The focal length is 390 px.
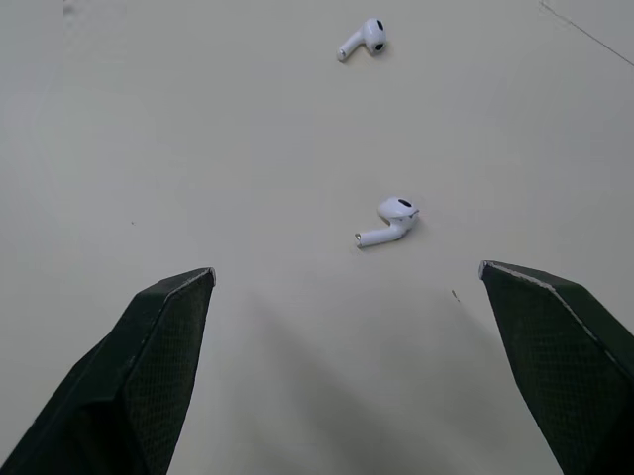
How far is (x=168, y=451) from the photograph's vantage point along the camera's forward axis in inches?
2.84

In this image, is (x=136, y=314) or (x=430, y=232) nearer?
(x=136, y=314)

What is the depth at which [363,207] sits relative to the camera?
7.02 inches

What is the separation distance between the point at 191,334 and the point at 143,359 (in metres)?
0.023

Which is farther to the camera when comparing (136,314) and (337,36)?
(337,36)

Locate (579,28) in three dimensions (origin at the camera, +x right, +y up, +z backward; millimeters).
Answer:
(160, 126, -235)

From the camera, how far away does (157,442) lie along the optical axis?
0.067 metres

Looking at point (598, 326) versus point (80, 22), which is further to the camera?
point (80, 22)

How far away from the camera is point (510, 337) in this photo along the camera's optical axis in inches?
3.53

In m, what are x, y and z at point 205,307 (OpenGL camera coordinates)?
(-0.027, -0.018, -0.099)

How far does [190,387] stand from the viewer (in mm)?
86

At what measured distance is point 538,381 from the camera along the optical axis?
78 mm

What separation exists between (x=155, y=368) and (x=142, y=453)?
0.043 ft

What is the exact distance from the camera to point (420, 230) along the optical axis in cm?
17.3

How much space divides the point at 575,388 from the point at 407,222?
0.107 metres

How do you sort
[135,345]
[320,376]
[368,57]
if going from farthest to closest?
[368,57] > [320,376] > [135,345]

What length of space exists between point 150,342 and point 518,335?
0.246ft

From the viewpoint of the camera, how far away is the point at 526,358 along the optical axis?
3.25 inches

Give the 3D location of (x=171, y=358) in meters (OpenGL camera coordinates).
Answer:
(-0.026, -0.023, -0.073)

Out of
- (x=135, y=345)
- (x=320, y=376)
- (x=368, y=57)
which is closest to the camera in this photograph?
(x=135, y=345)

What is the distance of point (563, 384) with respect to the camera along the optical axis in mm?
70

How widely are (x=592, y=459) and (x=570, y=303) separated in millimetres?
25

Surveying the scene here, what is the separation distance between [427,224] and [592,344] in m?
0.115
